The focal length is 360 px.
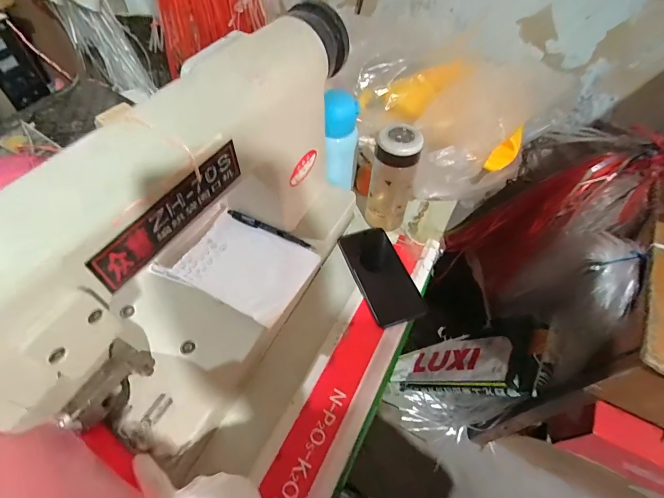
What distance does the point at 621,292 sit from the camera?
59.3 cm

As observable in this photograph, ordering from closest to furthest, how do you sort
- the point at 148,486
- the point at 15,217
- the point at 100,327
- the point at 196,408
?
the point at 15,217 < the point at 100,327 < the point at 148,486 < the point at 196,408

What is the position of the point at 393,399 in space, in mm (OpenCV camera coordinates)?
(188, 461, 1113)

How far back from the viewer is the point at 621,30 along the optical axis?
706 millimetres

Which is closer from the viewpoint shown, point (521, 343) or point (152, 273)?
point (152, 273)

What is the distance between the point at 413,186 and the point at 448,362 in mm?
629

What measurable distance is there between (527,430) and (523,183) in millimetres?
574

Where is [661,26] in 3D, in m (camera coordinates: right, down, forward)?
(0.575, -0.387, 0.635)

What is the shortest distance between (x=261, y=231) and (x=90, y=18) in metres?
1.15

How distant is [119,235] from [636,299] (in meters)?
0.71

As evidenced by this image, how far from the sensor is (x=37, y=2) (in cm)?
134.7

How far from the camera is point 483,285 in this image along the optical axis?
110.2 cm

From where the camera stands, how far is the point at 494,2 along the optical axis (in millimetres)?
717

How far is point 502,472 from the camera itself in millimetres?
1001

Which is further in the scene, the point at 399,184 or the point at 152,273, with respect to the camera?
the point at 399,184

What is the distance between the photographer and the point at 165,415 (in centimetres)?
39.1

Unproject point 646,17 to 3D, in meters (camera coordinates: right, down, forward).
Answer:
(0.561, -0.413, 0.650)

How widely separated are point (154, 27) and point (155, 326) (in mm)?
786

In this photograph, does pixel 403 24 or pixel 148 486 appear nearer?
pixel 148 486

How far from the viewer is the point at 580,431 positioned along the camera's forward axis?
71.6 centimetres

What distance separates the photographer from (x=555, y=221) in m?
0.75

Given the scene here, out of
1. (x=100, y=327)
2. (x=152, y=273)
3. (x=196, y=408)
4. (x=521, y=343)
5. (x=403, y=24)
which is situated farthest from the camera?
(x=521, y=343)

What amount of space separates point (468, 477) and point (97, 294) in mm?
1080
